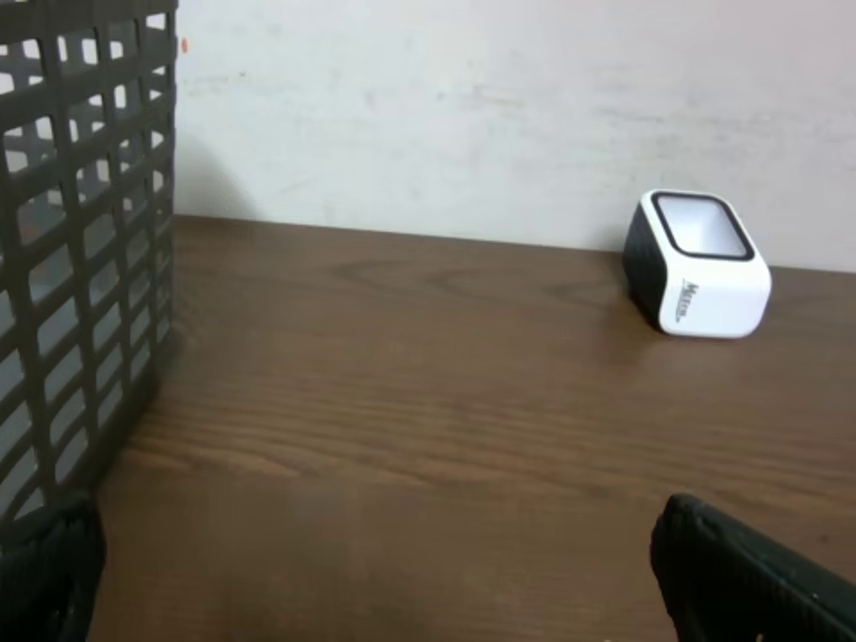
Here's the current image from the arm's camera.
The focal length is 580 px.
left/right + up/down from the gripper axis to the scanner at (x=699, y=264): 0.255 m right, 0.086 m down
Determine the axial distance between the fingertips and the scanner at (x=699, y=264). approximately 0.357 m
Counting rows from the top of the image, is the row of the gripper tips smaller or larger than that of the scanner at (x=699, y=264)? larger
